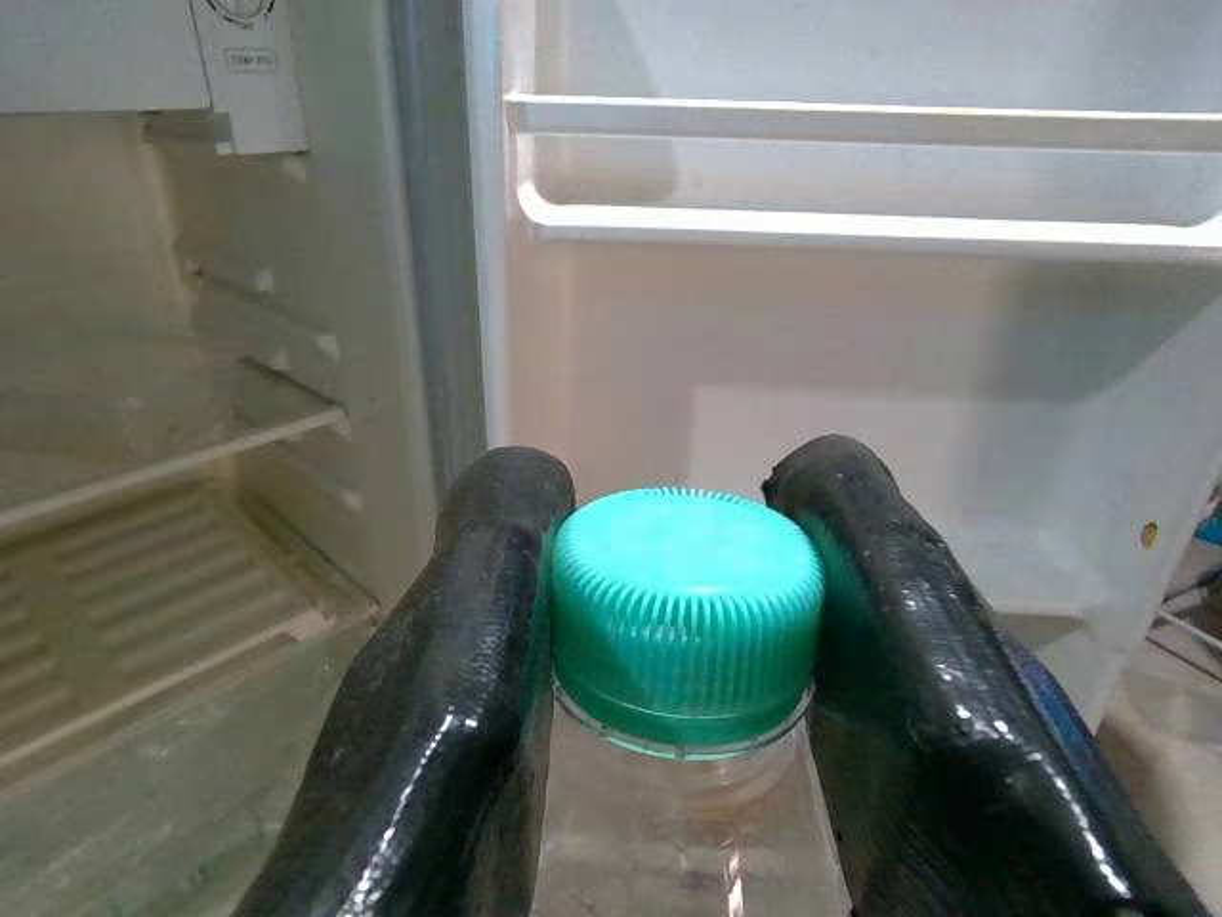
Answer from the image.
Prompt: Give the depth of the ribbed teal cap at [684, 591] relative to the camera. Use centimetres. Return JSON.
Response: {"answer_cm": 7.2}

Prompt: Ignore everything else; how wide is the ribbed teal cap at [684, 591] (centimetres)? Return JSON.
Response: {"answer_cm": 2.6}

